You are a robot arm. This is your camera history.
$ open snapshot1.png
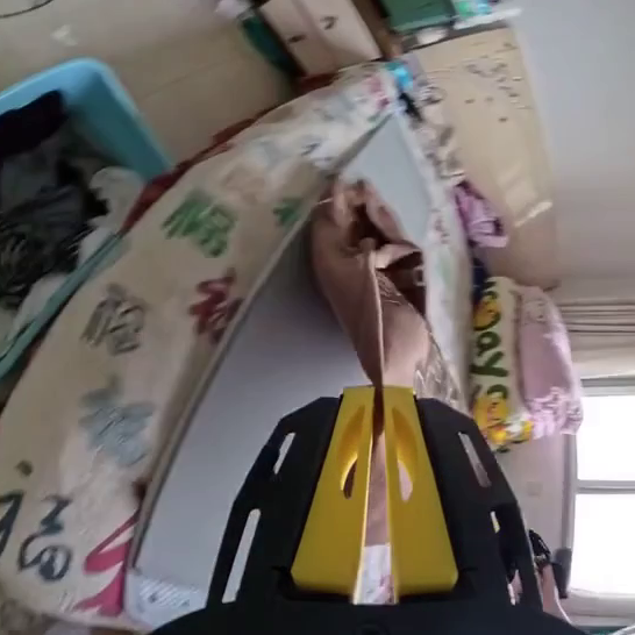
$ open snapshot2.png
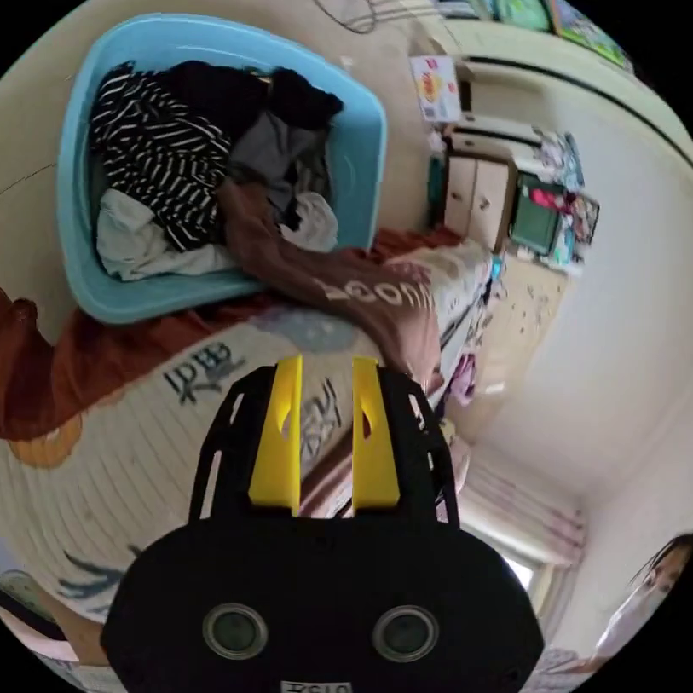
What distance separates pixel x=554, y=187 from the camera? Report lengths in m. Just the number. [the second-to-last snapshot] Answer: 1.88
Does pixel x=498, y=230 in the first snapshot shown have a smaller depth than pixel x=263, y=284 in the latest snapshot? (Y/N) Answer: N
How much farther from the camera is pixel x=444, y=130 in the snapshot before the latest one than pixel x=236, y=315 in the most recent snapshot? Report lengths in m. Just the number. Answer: 1.33
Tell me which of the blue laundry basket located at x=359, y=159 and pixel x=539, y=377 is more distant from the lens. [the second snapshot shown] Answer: pixel x=539, y=377
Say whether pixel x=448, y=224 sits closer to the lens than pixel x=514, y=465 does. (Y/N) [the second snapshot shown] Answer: Y
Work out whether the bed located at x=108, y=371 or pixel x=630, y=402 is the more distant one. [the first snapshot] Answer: pixel x=630, y=402
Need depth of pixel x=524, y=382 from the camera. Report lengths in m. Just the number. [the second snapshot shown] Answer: 2.07
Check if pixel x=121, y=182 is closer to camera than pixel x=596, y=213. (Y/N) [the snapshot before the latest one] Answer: Y
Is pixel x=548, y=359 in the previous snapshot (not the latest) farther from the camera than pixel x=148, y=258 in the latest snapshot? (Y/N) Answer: Y
